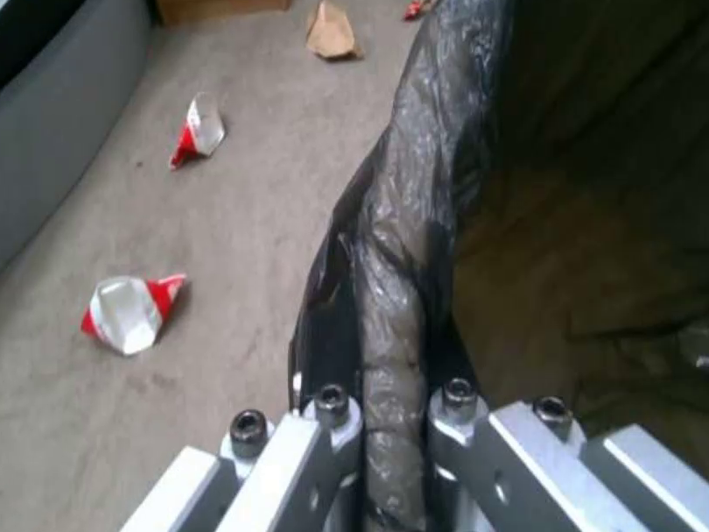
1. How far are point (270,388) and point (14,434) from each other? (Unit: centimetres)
37.5 cm.
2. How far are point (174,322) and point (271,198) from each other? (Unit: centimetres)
25.8 cm.
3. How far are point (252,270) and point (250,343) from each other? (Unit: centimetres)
12.5 cm.
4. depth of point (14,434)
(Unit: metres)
0.584 m.
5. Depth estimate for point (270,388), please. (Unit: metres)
0.585 m.
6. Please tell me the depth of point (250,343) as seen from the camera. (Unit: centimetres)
62.7 cm.
